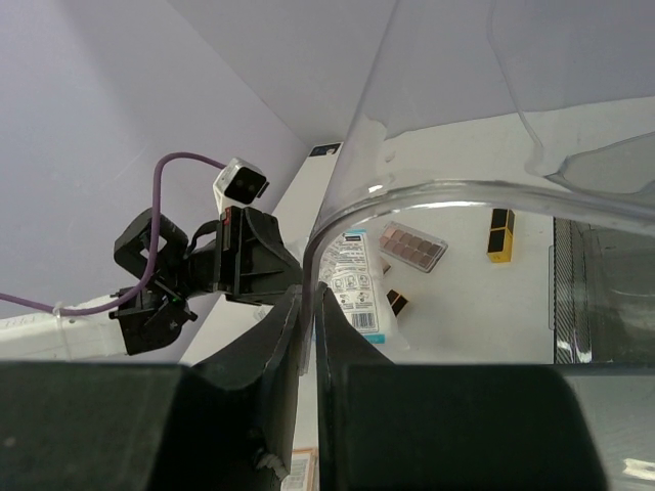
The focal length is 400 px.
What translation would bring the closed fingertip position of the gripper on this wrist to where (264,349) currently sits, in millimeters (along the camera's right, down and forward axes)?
(-8, 5, -61)

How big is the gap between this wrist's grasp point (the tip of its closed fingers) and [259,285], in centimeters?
26.6

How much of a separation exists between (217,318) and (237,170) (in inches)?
20.91

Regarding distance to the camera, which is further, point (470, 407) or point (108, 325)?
point (108, 325)

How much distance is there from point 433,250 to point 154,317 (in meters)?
0.384

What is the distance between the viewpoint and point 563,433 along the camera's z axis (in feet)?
0.100

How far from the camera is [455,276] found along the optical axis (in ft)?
1.778

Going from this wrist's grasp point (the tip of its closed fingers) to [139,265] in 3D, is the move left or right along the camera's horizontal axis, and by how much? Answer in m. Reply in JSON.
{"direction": "left", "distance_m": 0.198}

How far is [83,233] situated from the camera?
0.778 m

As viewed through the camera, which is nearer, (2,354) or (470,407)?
(470,407)

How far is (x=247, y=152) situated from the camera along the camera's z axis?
3.200ft

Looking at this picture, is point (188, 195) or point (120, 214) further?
point (188, 195)

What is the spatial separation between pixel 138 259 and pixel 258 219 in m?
0.136

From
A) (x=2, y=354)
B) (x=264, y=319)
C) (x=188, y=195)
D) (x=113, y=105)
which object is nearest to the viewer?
(x=264, y=319)

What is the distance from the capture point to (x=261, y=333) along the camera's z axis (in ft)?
0.319

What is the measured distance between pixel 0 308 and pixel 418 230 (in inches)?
29.02

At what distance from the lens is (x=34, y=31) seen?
0.698 meters

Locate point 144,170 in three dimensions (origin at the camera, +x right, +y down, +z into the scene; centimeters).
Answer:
(-38.4, -17.0, 83.6)

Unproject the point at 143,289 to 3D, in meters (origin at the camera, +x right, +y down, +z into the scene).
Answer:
(-0.202, 0.042, 0.437)

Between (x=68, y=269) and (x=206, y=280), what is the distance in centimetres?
49.9

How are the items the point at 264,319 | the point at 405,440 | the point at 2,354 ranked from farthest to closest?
the point at 2,354, the point at 264,319, the point at 405,440

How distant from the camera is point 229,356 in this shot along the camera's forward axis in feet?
0.274

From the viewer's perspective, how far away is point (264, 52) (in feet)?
2.704

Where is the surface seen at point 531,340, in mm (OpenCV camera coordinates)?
(221, 96, 432)

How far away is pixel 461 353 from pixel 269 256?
0.840 feet

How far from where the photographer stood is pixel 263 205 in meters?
1.016

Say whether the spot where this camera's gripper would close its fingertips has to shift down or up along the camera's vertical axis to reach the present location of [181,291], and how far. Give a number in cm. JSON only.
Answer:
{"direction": "down", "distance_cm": 2.8}
